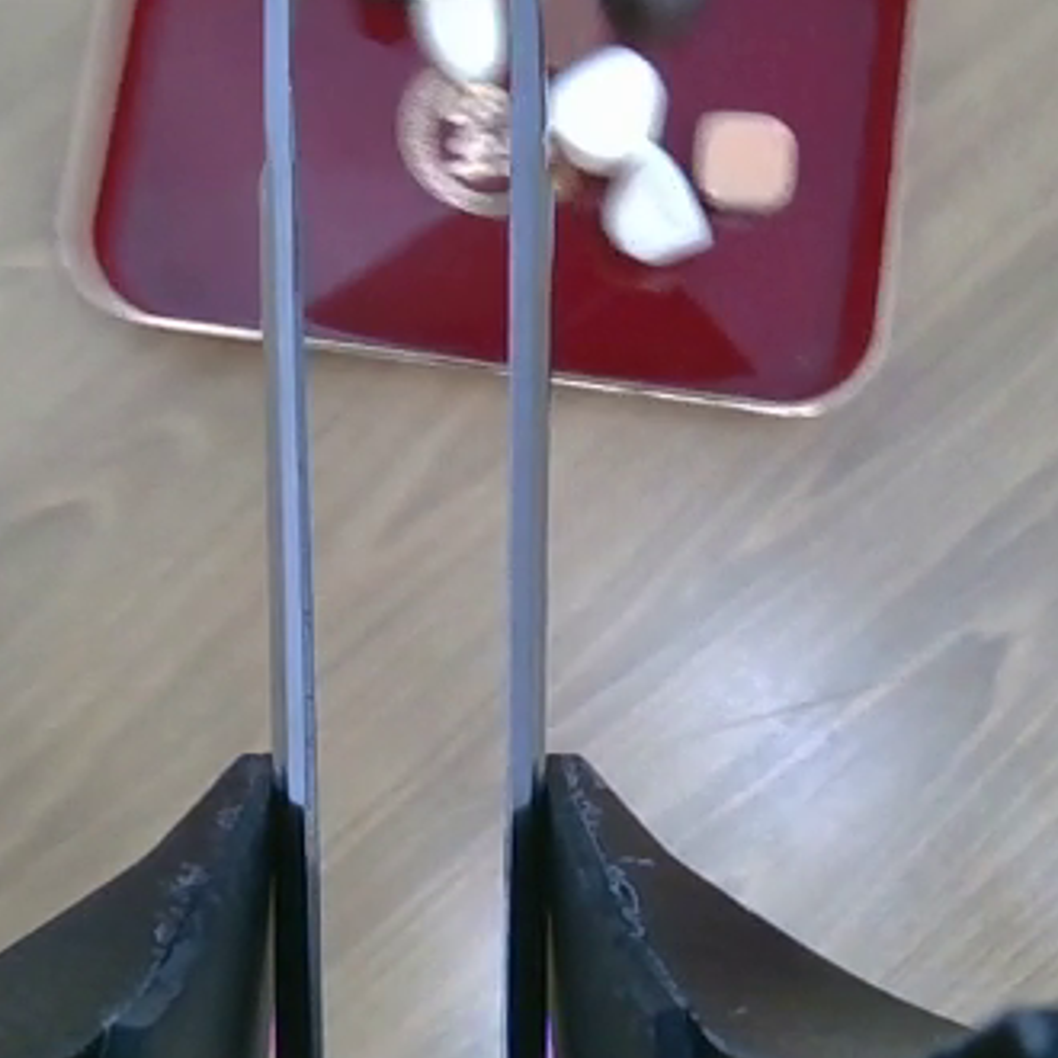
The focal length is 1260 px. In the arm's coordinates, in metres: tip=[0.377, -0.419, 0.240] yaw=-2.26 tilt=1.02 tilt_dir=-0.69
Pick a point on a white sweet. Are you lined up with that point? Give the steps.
White sweet: at (604, 110)
Going straight down, the gripper lands at: (417, 788)
Error right in the picture: about 0.057 m
Error up in the picture: about 0.198 m
Picture right, in the arm's axes = (cos(yaw), sin(yaw)) = (cos(-2.26), sin(-2.26)) = (-0.636, -0.772)
Picture up, in the arm's axes = (-sin(yaw), cos(yaw)) = (0.772, -0.636)
Move = error right * picture right + error up * picture up = 0.057 * (-0.636, -0.772) + 0.198 * (0.772, -0.636) = (0.117, -0.170) m
Goal = tip + move = (0.377, -0.419) + (0.117, -0.170) = (0.494, -0.589) m
Distance to move = sqrt(0.117^2 + (-0.170)^2) = 0.206 m
Lined up (within 0.02 m)? 0.206 >= 0.02, so no
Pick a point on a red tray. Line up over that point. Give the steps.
Red tray: at (761, 322)
Going straight down, the gripper lands at: (417, 788)
Error right in the picture: about 0.106 m
Error up in the picture: about 0.139 m
Picture right, in the arm's axes = (cos(yaw), sin(yaw)) = (cos(-2.26), sin(-2.26)) = (-0.636, -0.772)
Picture up, in the arm's axes = (-sin(yaw), cos(yaw)) = (0.772, -0.636)
Move = error right * picture right + error up * picture up = 0.106 * (-0.636, -0.772) + 0.139 * (0.772, -0.636) = (0.040, -0.170) m
Goal = tip + move = (0.377, -0.419) + (0.040, -0.170) = (0.417, -0.589) m
Distance to move = sqrt(0.040^2 + (-0.170)^2) = 0.175 m
Lined up to begin with (within 0.02 m)? 0.175 >= 0.02, so no
